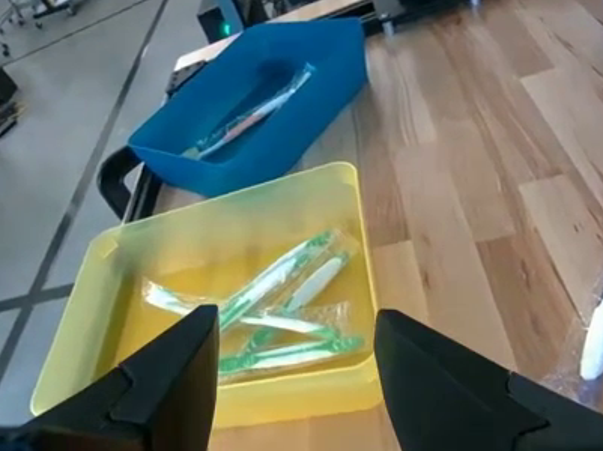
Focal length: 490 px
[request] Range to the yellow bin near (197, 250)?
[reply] The camera is 18.5 inches from the yellow bin near (197, 250).
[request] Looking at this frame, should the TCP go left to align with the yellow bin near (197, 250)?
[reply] Yep
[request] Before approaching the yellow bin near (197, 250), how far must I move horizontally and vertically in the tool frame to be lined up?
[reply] The sideways and vertical offset from the gripper's axis to the yellow bin near (197, 250) is 2.6 inches left and 4.0 inches down.
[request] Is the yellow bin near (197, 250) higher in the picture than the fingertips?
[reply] Yep.
